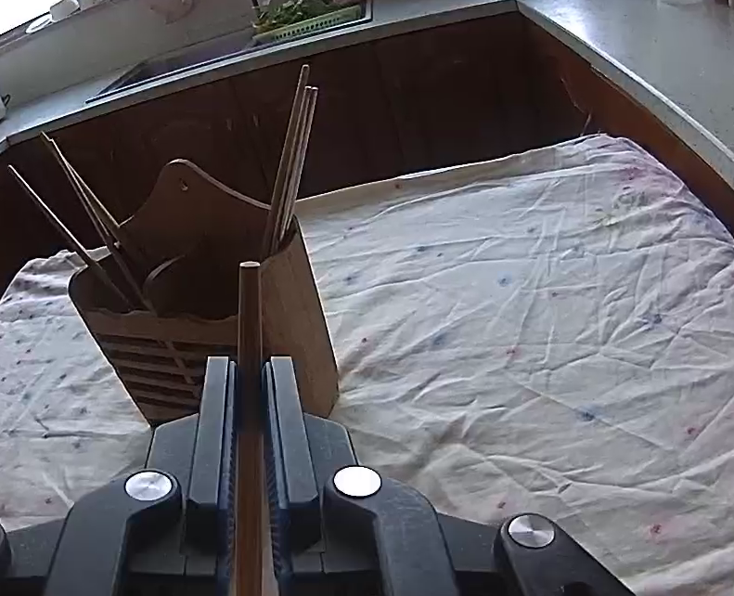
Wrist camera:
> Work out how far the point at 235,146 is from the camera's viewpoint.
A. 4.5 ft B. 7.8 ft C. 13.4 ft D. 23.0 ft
A
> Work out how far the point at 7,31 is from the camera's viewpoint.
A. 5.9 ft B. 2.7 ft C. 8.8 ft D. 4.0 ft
A
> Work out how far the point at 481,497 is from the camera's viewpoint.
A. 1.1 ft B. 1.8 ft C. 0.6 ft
A
